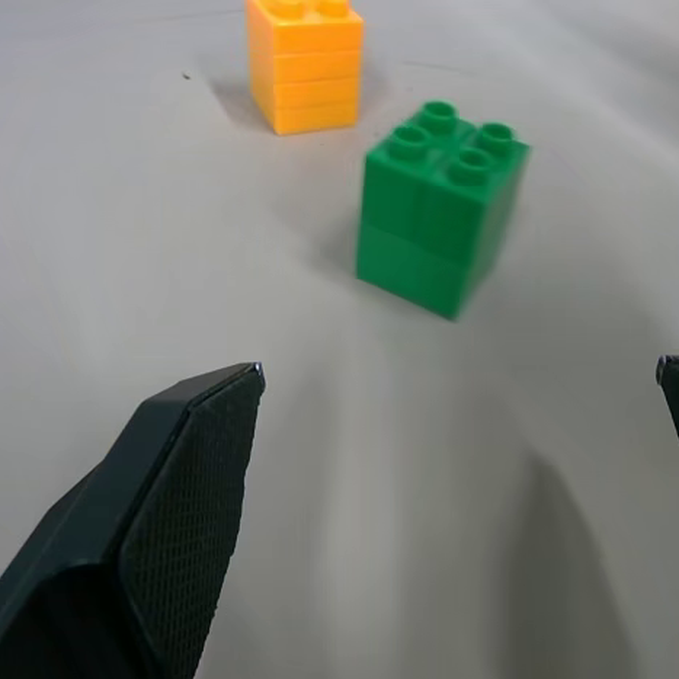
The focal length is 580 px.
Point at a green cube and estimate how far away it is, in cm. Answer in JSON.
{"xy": [442, 204], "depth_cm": 13.4}
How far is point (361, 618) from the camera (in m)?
0.100
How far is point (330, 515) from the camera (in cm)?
11.1
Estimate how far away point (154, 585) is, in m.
0.061
